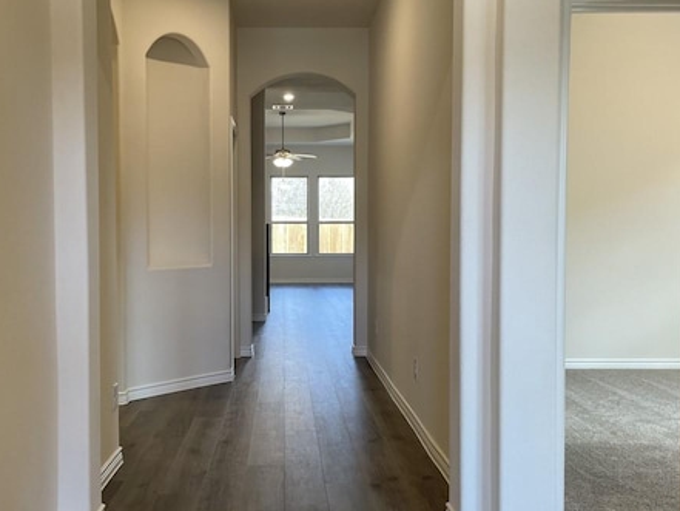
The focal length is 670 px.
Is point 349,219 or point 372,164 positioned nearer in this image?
point 372,164

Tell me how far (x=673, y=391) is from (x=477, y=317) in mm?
3371

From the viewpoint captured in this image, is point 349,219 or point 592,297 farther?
point 349,219

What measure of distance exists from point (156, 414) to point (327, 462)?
1.46 meters

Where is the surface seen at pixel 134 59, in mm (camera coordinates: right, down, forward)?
(-1493, -1426, 4798)

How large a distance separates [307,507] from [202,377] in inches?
98.2

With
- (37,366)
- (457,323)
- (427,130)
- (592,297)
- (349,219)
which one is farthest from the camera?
(349,219)

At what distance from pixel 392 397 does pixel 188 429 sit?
5.18 ft

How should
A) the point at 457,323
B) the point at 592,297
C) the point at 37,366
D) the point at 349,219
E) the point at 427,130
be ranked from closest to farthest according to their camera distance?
the point at 37,366 → the point at 457,323 → the point at 427,130 → the point at 592,297 → the point at 349,219

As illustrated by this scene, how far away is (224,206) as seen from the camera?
540 cm

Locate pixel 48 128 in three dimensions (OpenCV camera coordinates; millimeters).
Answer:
(-1049, -456, 2348)

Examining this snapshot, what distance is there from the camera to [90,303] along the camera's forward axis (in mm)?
2478

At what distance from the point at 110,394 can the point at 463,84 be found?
2.18 m

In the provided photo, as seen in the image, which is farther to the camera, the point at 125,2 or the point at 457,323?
the point at 125,2

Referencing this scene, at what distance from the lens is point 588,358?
596 cm

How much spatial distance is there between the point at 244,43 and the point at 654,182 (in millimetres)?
3870

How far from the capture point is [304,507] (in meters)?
3.00

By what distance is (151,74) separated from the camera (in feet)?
16.7

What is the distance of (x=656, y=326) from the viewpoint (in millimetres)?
5936

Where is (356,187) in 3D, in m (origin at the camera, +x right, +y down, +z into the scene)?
(0.16, -0.66, 6.60)

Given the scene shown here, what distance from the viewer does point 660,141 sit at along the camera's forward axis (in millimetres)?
5871

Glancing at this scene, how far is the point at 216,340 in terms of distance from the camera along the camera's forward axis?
5392 millimetres

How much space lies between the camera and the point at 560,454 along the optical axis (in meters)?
2.63
